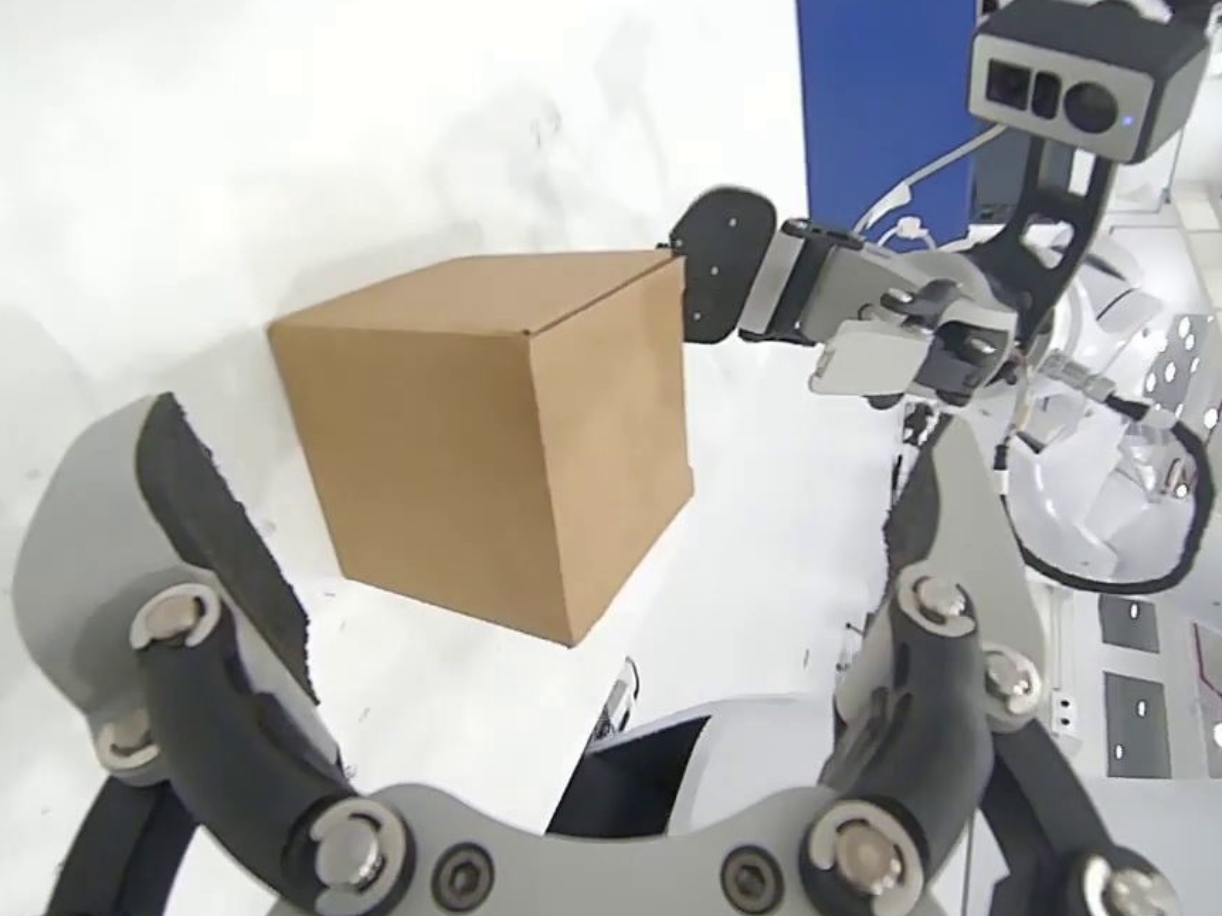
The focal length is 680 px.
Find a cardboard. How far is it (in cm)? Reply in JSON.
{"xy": [489, 419], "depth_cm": 15.0}
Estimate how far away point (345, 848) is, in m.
0.057
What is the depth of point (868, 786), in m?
0.064
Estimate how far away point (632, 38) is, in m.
0.326
